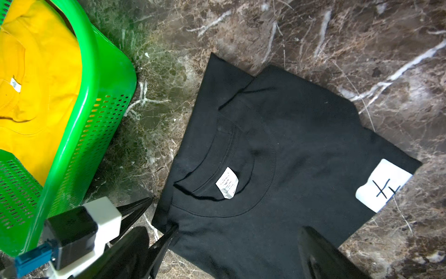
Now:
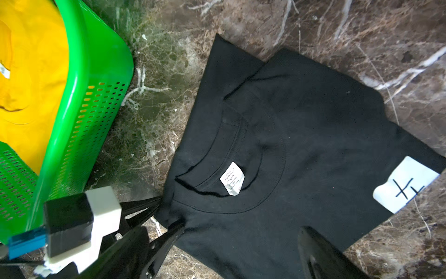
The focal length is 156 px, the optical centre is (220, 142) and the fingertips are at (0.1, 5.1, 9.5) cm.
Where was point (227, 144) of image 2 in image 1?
[222, 150]
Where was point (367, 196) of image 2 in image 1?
[351, 197]
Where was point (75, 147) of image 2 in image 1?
[80, 155]
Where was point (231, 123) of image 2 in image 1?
[225, 131]
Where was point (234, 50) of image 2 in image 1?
[227, 66]
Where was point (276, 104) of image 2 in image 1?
[265, 114]
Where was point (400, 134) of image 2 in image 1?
[375, 139]
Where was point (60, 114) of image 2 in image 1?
[70, 124]
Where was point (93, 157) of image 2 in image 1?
[95, 165]
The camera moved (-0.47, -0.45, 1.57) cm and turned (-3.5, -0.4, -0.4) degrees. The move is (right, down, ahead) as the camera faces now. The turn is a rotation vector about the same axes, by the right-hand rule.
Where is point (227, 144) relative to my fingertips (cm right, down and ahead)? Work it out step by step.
Match in image 1: (222, 150)
Lens distortion: small
Corrected for the turn = (222, 150) rotated by (3.5, 0.4, 0.4) degrees = (223, 140)
Disparity in x = 223 − 227 = -4 px, too small to triangulate
Depth by eye ≈ 19.9 cm
Right of the camera = (x − centre x) × depth ÷ focal length = (227 − 220) × 19.9 ÷ 156 = 0.9 cm
Down from the camera = (y − centre y) × depth ÷ focal length = (144 − 142) × 19.9 ÷ 156 = 0.3 cm
From the fingertips = (right, down, depth) − fingertips = (0.9, 0.3, 19.9) − (0.1, 5.1, 9.5) = (0.8, -4.8, 10.4) cm
Would closing now pinch that exact spot? no
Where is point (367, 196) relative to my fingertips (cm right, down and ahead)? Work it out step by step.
Match in image 1: (351, 197)
Lens distortion: small
Corrected for the turn = (351, 197) rotated by (3.5, 0.4, 0.4) degrees = (350, 188)
Disparity in x = 350 − 367 = -17 px
Pixels from centre = 350 − 220 = 130 px
Depth = (focal length × move right − pixels from centre × move ahead) ÷ disparity = (156 × (-0.47) − 130 × 1.57) ÷ (-17) = (-73.32 − 204.1) ÷ (-17) = -277.42 ÷ (-17) = 16.3 cm
Right of the camera ≈ 15.4 cm
Down from the camera ≈ 5.3 cm
From the fingertips = (right, down, depth) − fingertips = (15.4, 5.3, 16.3) − (0.1, 5.1, 9.5) = (15.3, 0.2, 6.8) cm
Would closing now pinch that exact spot? no
